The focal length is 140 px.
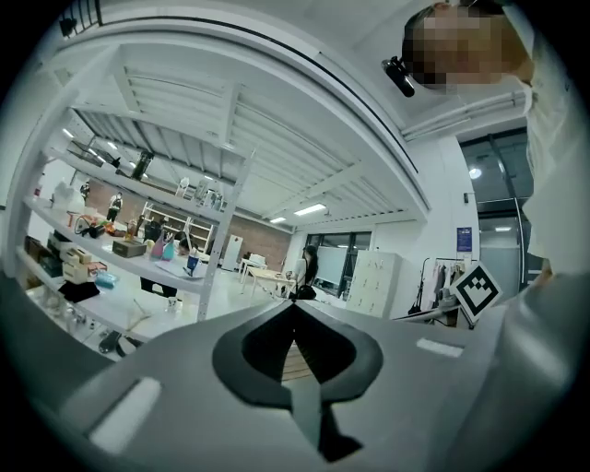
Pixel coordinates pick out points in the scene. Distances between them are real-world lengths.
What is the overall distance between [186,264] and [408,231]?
3866mm

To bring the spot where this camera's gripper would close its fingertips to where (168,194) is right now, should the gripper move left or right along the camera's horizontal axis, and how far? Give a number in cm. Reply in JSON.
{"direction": "left", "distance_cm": 67.7}

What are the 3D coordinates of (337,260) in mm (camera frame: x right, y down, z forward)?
(1455, 940, 4603)

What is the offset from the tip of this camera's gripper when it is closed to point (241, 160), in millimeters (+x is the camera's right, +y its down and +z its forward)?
(-372, -547, 747)

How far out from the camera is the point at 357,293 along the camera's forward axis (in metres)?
2.859

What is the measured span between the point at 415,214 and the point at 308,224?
403.4 cm

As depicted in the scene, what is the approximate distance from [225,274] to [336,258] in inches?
161.06

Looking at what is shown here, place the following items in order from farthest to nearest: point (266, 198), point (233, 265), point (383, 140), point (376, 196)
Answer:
point (233, 265) → point (266, 198) → point (376, 196) → point (383, 140)

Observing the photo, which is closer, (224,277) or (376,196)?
(376,196)

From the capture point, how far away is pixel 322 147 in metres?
1.841

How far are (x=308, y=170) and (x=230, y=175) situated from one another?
167.7 centimetres

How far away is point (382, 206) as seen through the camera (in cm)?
299.0

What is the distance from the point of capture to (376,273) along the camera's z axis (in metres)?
2.671

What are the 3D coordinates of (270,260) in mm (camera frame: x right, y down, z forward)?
(-1048, 1163, 5777)

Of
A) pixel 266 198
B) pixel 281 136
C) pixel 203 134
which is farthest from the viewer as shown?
pixel 266 198

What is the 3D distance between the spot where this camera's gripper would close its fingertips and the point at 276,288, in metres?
4.419

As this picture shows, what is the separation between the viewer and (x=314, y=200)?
11.942ft

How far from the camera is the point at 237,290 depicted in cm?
354.4

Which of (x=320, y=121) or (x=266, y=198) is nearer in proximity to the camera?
(x=320, y=121)

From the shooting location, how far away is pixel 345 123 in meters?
1.126

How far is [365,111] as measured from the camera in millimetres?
1171

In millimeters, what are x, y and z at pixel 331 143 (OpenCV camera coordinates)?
(509, -1268, 1737)

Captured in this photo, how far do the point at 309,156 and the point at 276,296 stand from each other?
3.895 m

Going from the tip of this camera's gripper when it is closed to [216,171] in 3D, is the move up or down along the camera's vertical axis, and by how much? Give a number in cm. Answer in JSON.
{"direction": "up", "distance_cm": 62.4}

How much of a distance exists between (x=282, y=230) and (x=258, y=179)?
3.037 m

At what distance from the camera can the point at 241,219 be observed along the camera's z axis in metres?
5.442

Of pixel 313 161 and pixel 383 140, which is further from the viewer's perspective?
pixel 313 161
